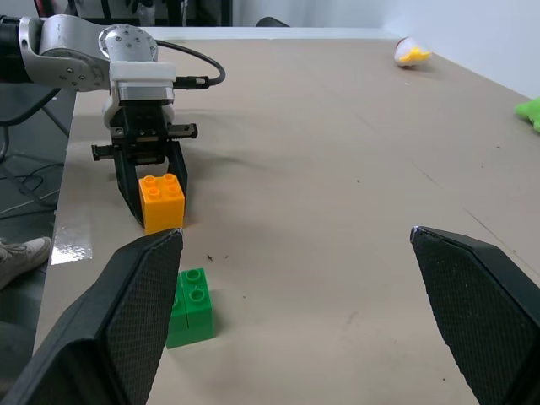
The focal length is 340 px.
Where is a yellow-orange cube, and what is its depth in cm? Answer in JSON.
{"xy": [162, 196], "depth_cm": 25.3}
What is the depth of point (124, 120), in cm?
27.9
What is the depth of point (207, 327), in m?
0.204
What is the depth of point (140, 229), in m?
0.281
